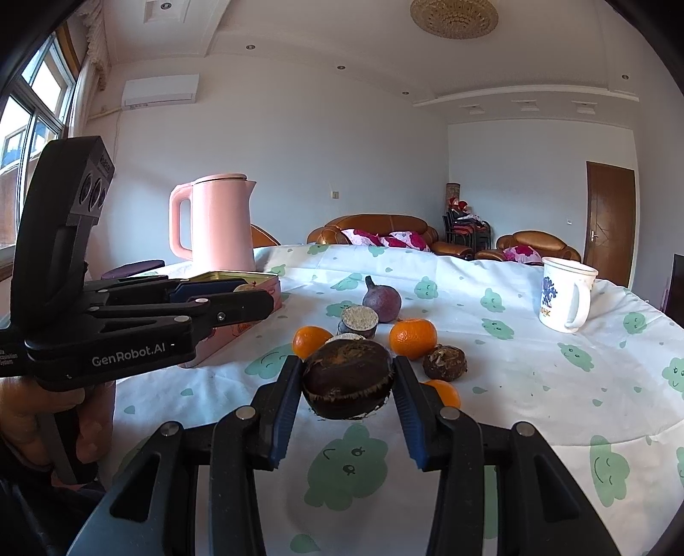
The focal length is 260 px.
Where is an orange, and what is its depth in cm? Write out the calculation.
Pixel: (411, 336)
Endpoints: (389, 339), (437, 339)
Size in the image = 437 − 389 = 48 px
True size ≈ 4.7 cm
Depth = focal length × true size / size in the image = 260 × 4.7 / 48 = 25.5 cm
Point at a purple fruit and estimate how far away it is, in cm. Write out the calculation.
Pixel: (383, 300)
Endpoints: (365, 294), (399, 311)
Size in the image = √((399 − 365)² + (311 − 294)²) = 38 px
True size ≈ 4.7 cm
Depth = focal length × true size / size in the image = 260 × 4.7 / 38 = 32.2 cm
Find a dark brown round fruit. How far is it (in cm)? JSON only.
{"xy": [445, 363], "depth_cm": 20.8}
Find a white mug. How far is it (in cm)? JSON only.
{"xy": [566, 286], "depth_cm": 26.6}
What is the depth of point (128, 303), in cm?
12.6
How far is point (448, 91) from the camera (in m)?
2.83
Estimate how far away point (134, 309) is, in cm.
9.4
